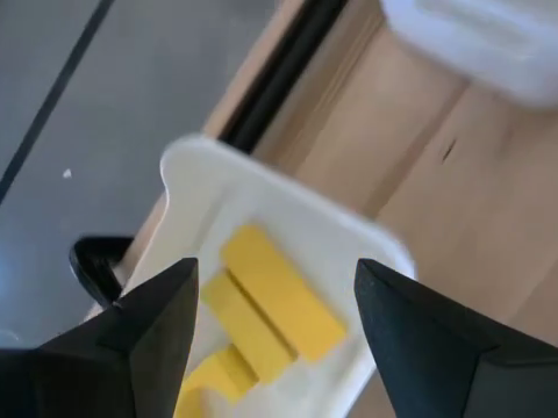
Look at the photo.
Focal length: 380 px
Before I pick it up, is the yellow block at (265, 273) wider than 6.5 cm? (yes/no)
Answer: no
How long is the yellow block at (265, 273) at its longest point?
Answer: 9.2 cm
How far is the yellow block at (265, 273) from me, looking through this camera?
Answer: 23.9 cm
